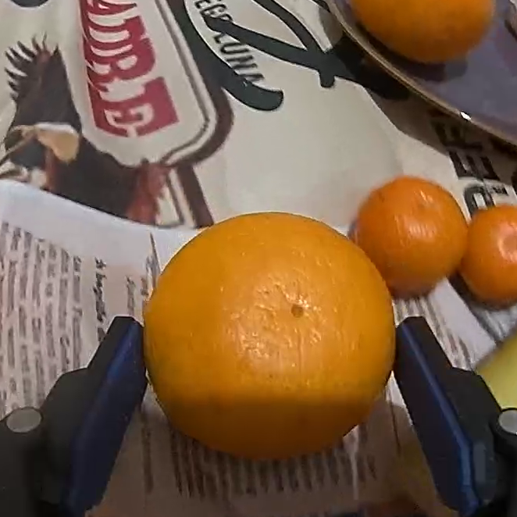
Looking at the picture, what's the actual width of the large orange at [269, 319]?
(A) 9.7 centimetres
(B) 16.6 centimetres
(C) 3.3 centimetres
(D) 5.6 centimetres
(D)
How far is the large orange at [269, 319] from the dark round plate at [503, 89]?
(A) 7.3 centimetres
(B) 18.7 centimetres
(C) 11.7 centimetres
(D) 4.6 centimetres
(B)
